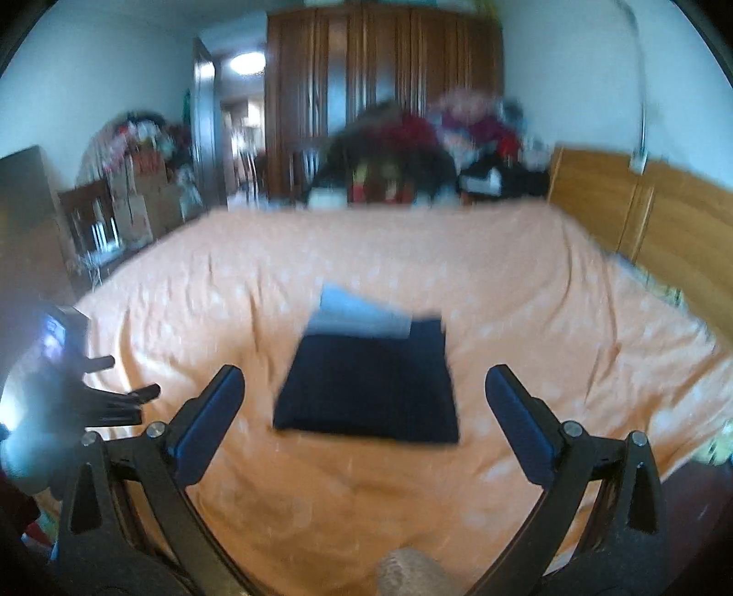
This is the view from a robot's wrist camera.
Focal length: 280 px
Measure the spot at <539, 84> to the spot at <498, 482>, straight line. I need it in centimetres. About 210.8 centimetres.
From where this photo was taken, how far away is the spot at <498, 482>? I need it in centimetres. About 26.5 centimetres.
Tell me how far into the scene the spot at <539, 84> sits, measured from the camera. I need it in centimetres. About 118.0 centimetres.
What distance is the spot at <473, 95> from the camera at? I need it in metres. About 1.467 metres.
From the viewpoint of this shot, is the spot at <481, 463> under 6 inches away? No.
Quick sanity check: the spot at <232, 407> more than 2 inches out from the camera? Yes.
